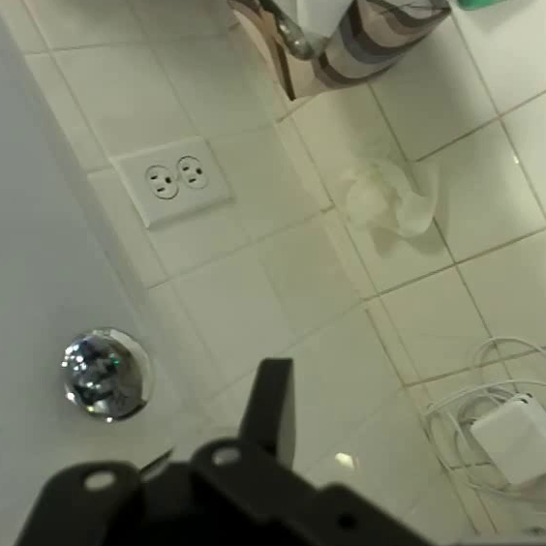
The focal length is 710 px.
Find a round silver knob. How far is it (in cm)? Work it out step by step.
Position in the image: (106, 365)
Opposite edges: (100, 329), (115, 419)
Apparent size = √((115 − 100)² + (419 − 329)²) = 91 px
Actual size ≈ 3.0 cm
Distance from the camera = focal length × actual size / apparent size = 710 × 3.0 / 91 = 23.4 cm
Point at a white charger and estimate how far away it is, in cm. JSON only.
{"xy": [525, 442], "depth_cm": 72.2}
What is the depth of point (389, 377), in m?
0.81
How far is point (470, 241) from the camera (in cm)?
70.4
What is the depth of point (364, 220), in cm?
74.3
